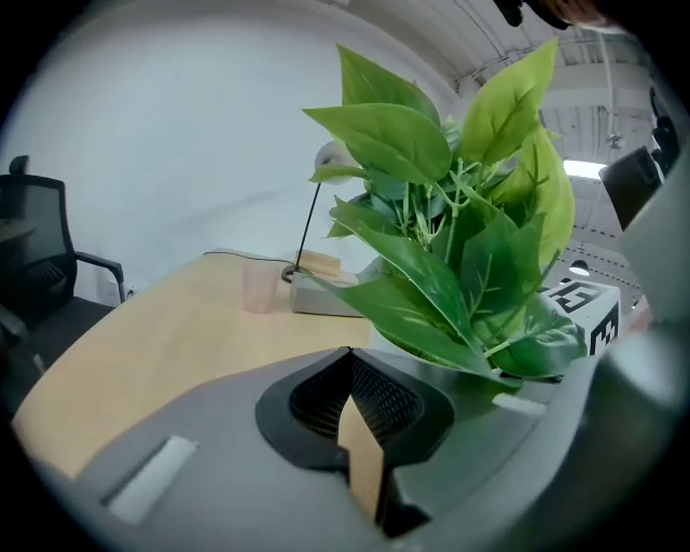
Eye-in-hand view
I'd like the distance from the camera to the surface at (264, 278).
It's 30.3 centimetres away.
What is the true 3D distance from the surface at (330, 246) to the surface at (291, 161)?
50.0 centimetres or so.
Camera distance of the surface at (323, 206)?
Its depth is about 84.4 centimetres.
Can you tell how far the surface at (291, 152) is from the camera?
Roughly 68.6 centimetres.
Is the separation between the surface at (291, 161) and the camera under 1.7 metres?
yep
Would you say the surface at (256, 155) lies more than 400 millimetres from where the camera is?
yep
